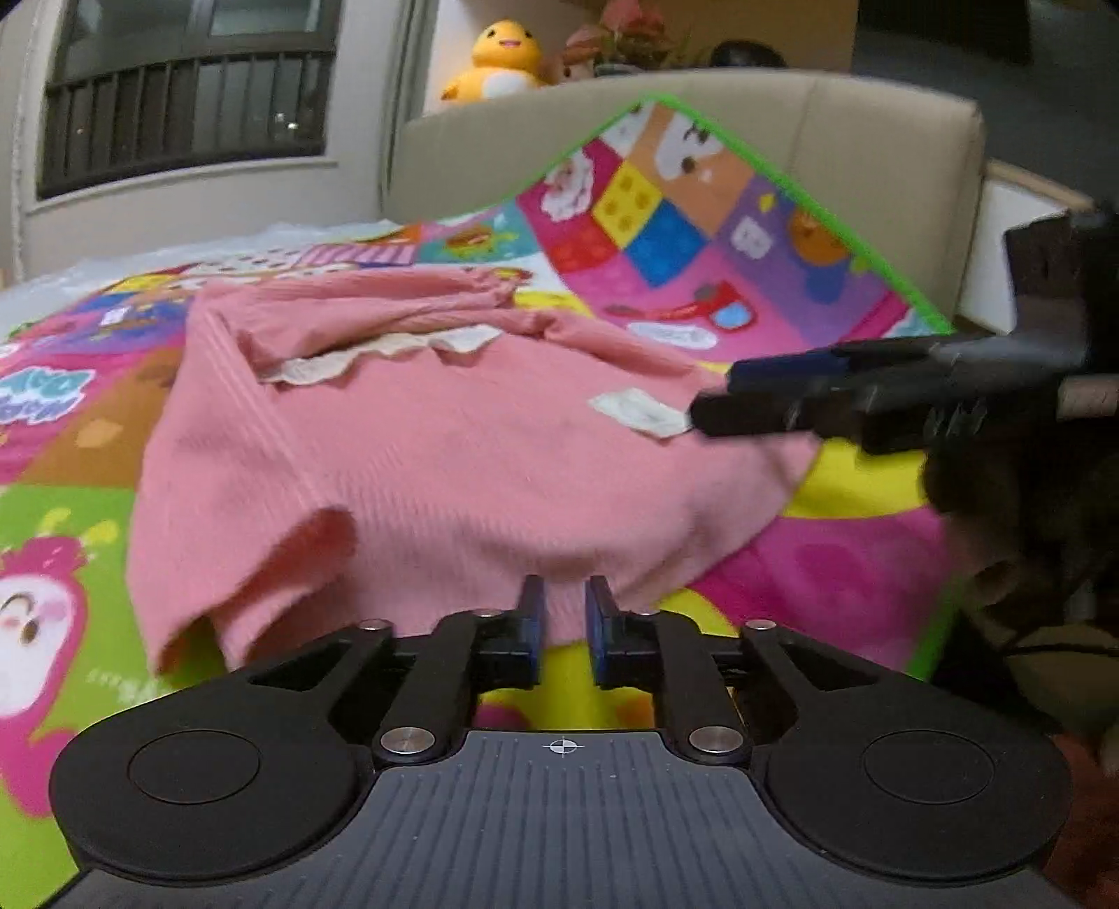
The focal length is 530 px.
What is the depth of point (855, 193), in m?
0.398
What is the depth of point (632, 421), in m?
0.279
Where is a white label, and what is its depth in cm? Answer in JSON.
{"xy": [635, 408], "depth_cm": 29.3}
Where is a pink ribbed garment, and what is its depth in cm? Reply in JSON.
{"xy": [402, 490], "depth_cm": 17.4}
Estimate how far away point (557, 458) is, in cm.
22.7
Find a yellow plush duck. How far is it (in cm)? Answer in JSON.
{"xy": [507, 52], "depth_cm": 111.1}
